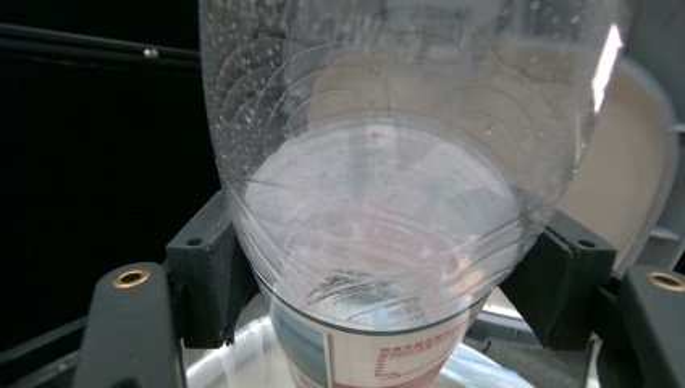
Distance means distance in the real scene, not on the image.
line length the spot at (608, 193) to the spot at (207, 165) ... 99 centimeters
line length the spot at (52, 186) to the spot at (152, 47) ... 38 centimeters
line length the spot at (55, 104) to the spot at (89, 21) ... 19 centimeters
measured depth of the spot at (608, 193) ... 15 centimeters
